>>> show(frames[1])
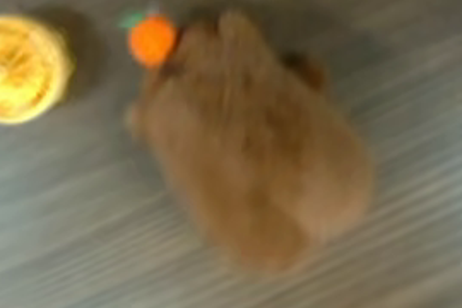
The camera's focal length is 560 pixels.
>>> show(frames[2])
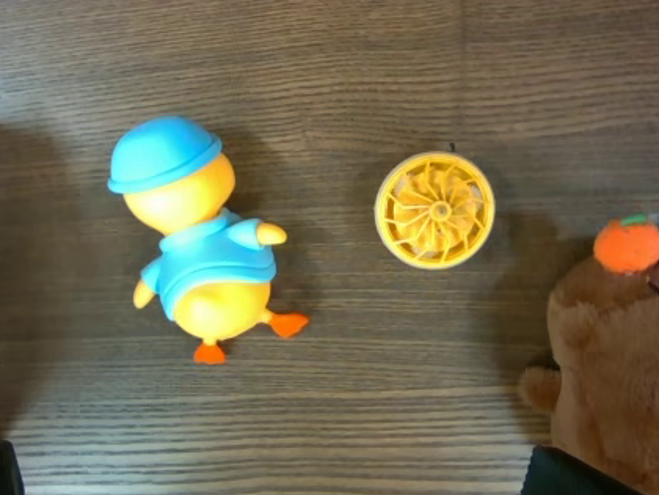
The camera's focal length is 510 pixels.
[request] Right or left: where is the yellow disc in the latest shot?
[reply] Right.
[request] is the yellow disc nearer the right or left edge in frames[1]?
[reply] Left.
